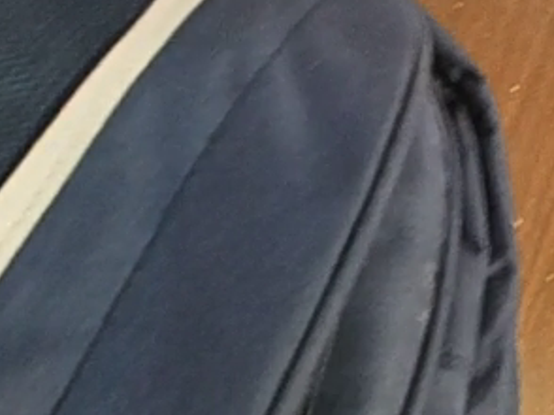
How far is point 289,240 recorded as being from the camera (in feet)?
0.374

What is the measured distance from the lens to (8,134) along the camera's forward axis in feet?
0.356

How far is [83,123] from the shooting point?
0.113 meters

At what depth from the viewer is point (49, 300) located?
96 millimetres

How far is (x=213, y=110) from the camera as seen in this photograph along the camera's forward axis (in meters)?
0.124

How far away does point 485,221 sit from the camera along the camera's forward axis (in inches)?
6.50

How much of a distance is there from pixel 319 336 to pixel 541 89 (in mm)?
304

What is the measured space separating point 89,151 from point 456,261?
88mm

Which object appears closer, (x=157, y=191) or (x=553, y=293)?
(x=157, y=191)

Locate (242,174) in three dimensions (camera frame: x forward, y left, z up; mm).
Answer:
(119, 7, 6)

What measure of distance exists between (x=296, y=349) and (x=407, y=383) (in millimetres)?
28

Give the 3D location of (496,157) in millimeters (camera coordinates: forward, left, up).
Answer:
(172, -62, 15)

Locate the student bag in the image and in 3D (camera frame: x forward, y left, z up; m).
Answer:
(48,295), at (0.096, 0.037, -0.013)

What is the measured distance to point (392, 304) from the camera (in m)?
0.123

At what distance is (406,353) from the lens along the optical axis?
119mm

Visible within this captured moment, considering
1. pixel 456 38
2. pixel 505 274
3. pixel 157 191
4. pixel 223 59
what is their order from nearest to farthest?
pixel 157 191
pixel 223 59
pixel 505 274
pixel 456 38

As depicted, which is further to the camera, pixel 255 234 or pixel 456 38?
pixel 456 38

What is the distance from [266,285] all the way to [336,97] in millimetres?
49
